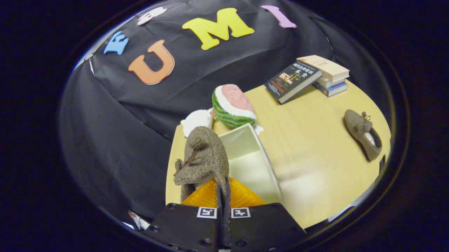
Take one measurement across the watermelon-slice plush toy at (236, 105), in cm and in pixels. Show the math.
Actual span: about 14.2 cm
Opposite edges: (214, 111), (249, 102)
Span in pixels = sqrt((249 - 214)^2 + (111 - 102)^2) = 36 px
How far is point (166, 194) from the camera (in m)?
0.403
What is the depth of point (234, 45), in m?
0.484
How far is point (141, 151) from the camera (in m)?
0.674
